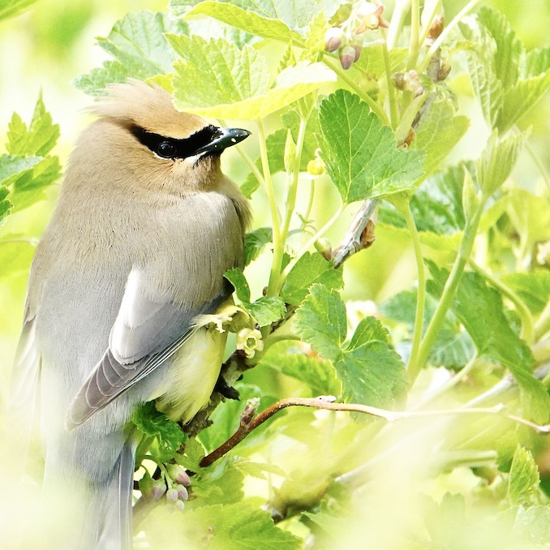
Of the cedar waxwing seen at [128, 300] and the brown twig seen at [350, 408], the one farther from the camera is the cedar waxwing.
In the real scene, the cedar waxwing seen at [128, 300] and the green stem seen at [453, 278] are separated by 13.1 cm, point to point.
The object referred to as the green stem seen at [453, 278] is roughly 5.1 cm long.
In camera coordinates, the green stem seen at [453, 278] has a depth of 48.5 cm.
